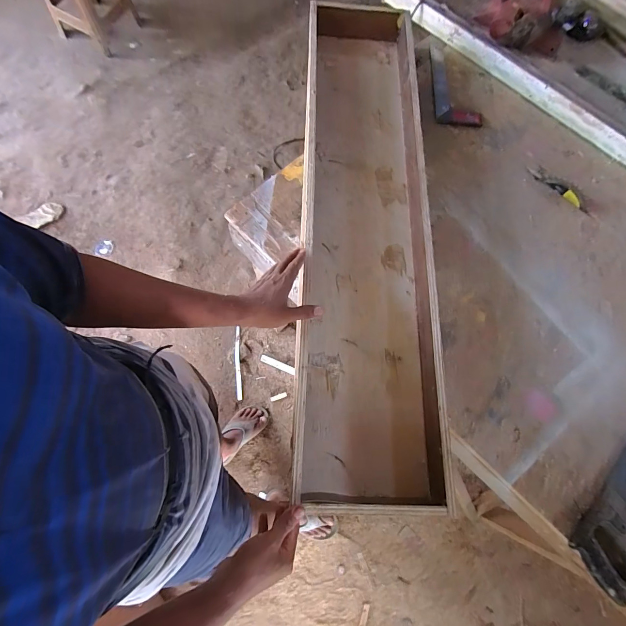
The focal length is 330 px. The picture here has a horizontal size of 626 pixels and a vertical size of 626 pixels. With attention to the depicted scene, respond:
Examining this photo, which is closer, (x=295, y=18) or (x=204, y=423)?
(x=204, y=423)

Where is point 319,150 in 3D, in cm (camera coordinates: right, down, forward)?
(1.4, -39.1, 81.1)

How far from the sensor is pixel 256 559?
41.9cm

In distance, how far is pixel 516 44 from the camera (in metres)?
0.95

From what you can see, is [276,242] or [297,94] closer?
[276,242]

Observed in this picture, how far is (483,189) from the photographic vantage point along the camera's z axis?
0.83 meters

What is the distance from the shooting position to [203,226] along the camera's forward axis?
5.302 feet

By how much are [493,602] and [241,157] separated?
2161 mm

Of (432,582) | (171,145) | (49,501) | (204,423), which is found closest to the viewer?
(49,501)

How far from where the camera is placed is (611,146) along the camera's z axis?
851mm

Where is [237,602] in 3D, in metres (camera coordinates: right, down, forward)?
(-0.092, 0.349, 0.384)

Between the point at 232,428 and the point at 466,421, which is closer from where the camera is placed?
the point at 466,421

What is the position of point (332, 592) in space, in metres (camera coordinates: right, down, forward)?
(0.066, 0.971, 1.113)

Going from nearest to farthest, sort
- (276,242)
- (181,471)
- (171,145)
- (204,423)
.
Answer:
1. (181,471)
2. (204,423)
3. (276,242)
4. (171,145)

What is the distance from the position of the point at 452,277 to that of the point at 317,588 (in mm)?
1141

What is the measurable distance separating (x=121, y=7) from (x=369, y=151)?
1.90m

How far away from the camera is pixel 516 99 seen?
916 millimetres

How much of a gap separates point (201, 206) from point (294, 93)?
32.85 inches

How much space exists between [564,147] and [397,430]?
837 millimetres

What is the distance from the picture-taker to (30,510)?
0.20 metres

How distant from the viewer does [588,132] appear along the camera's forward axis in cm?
86.5

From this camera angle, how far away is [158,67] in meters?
1.81

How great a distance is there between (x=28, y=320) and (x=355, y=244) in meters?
0.61
